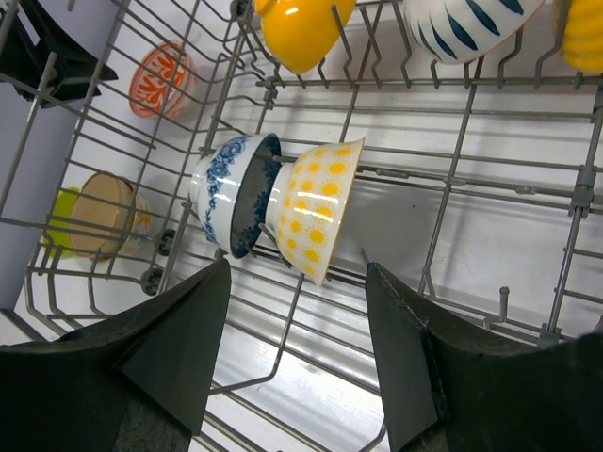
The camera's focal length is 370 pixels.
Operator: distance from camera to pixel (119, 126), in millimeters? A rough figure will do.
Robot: 631 millimetres, roughly.
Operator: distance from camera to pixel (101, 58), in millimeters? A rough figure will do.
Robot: 373 millimetres, roughly.
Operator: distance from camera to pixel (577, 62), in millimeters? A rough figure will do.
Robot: 239 millimetres, roughly.
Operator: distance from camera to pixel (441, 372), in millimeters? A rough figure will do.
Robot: 63 millimetres, roughly.
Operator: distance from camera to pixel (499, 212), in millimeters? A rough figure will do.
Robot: 303 millimetres, roughly.
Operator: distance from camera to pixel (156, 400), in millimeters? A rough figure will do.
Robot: 80 millimetres, roughly.
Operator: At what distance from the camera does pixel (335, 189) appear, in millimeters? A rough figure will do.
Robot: It's roughly 241 millimetres from the lens.
